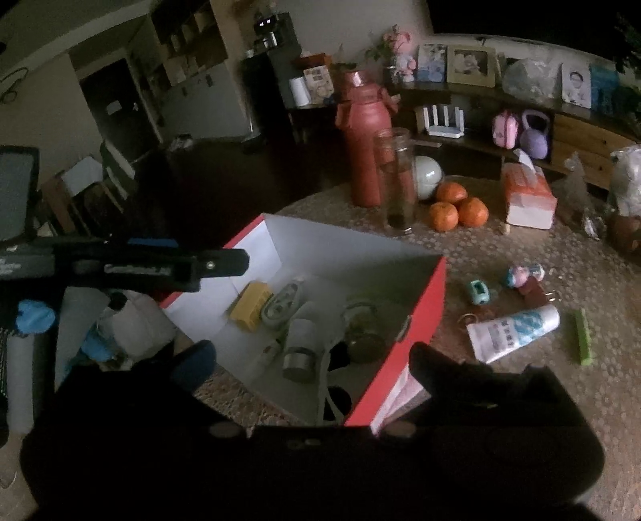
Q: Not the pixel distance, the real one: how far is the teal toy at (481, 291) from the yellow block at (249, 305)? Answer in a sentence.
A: I get 32.0cm.
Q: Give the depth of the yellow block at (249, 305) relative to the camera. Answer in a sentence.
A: The camera is 41.4cm from the yellow block at (249, 305).
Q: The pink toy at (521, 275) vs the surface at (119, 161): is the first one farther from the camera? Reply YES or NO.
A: NO.
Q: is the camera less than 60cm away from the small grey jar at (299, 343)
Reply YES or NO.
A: YES.
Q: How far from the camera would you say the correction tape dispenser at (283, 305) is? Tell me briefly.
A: Depth: 42.0cm.
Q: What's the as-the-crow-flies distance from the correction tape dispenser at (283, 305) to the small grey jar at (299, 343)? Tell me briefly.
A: Somewhere around 9.5cm.
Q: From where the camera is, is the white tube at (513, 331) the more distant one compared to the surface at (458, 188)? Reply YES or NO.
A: NO.
